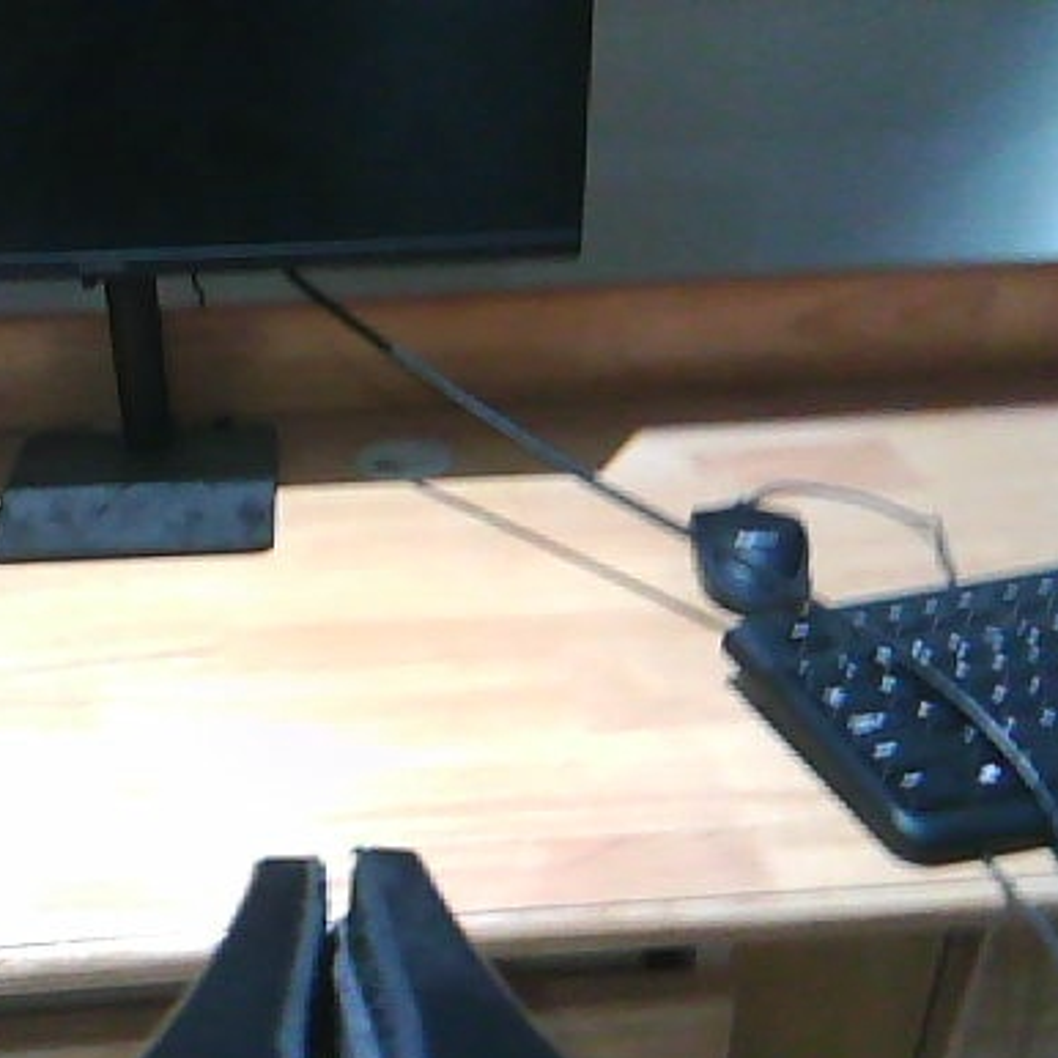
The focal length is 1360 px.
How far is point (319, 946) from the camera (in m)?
0.109
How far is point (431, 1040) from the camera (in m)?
0.088
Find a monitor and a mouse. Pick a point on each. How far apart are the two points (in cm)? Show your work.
Monitor: pixel (75, 124), depth ≈ 74.3 cm
Mouse: pixel (752, 557), depth ≈ 70.9 cm
Difference across the image ≈ 43.0 cm
Depth difference = 74.3 − 70.9 = 3.4 cm
Straight-line distance = √(difference across the image² + depth difference²) = √(43.0² + 3.4²) = 43.1 cm
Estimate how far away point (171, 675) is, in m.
0.711
